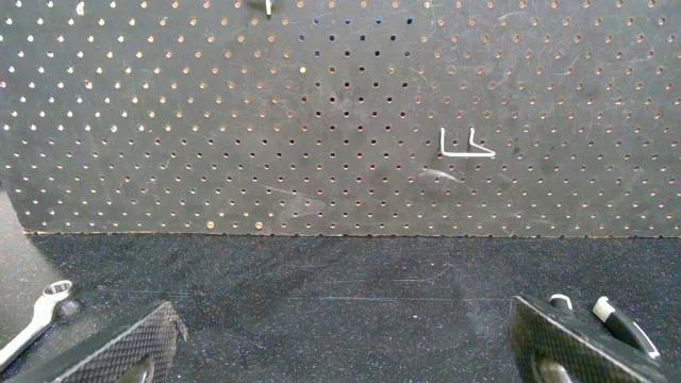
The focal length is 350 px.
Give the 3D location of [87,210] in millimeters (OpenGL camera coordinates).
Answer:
(-263, -19, -367)

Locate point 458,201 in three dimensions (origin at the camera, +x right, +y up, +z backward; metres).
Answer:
(0.129, -0.009, -0.356)

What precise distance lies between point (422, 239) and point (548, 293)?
122mm

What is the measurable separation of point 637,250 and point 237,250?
0.412 metres

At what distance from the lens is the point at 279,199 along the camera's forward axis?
358 millimetres

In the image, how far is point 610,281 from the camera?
31.5 cm

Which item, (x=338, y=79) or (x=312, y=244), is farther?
(x=312, y=244)

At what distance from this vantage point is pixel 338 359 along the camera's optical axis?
25.1 cm

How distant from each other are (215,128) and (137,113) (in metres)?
0.073

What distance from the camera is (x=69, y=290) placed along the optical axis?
0.300 metres

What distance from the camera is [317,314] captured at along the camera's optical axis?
286mm

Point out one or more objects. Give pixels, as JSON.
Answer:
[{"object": "wire loop hook", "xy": [467, 146]}]

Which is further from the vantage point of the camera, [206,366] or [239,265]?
[239,265]

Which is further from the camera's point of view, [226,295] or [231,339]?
[226,295]

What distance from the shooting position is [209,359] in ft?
0.824

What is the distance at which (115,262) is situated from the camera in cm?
33.9

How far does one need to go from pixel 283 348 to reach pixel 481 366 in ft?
0.473

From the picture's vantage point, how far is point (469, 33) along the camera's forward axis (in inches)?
11.28
